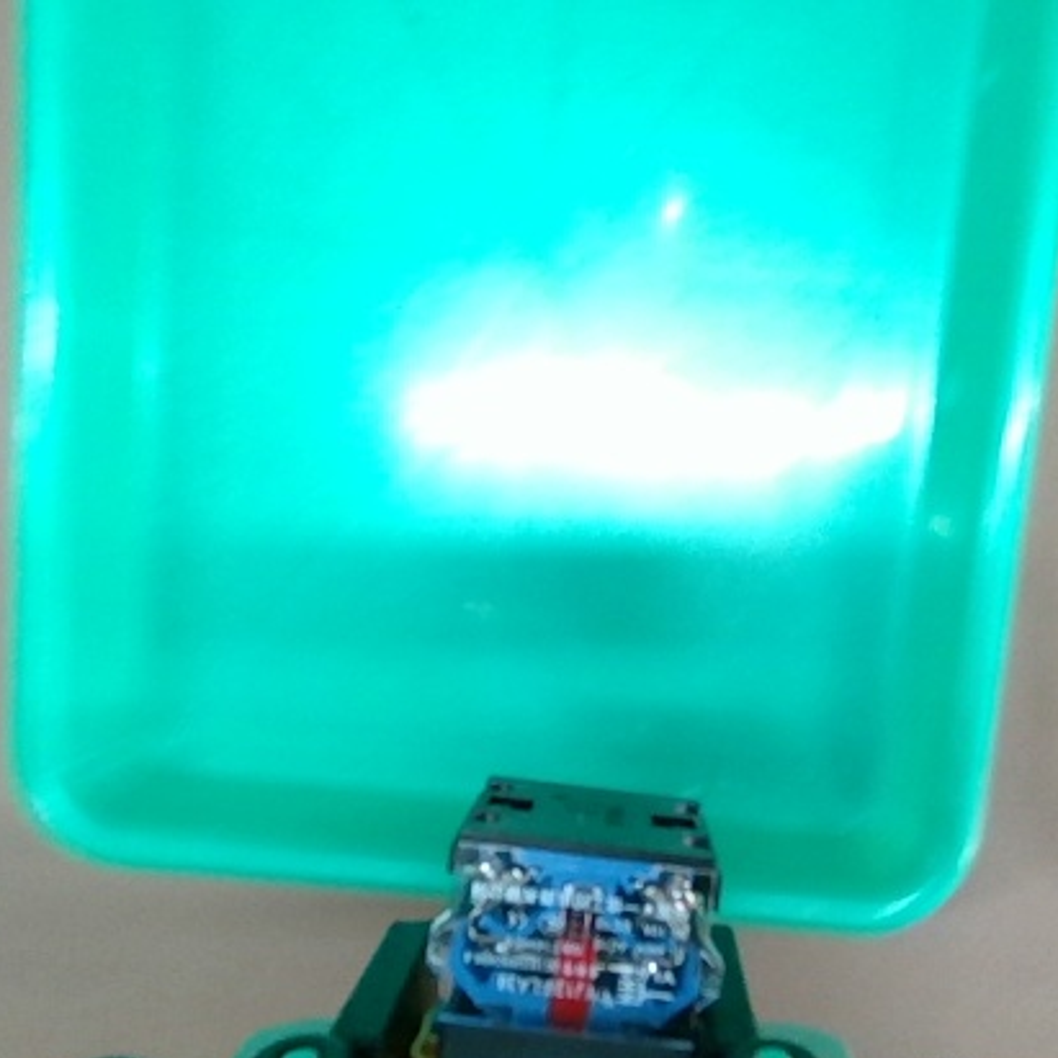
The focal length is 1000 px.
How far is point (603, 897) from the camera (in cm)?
12.8
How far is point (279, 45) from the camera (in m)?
0.257
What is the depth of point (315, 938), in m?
0.289
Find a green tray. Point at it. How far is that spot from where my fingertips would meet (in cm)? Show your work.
Where the fingertips would meet: pixel (566, 984), depth ~ 16.4 cm
Green tray: pixel (531, 392), depth ~ 26.8 cm
Forward = object depth - fingertip depth = 26.8 - 16.4 = 10.4 cm
Right of the fingertips ~ -1.6 cm
Down from the fingertips ~ -12.1 cm
Total distance = sqrt(forward**2 + right**2 + down**2) = sqrt(10.4**2 + (-1.6)**2 + (-12.1)**2) = 16.0 cm
